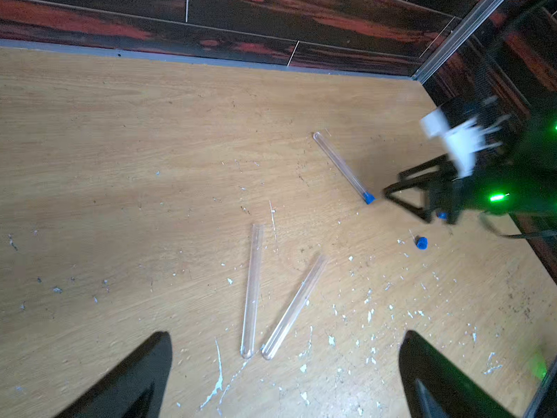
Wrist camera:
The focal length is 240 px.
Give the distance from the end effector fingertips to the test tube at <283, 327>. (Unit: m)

0.213 metres.

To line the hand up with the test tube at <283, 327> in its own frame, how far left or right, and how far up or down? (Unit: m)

0.003 metres right / 0.164 metres down.

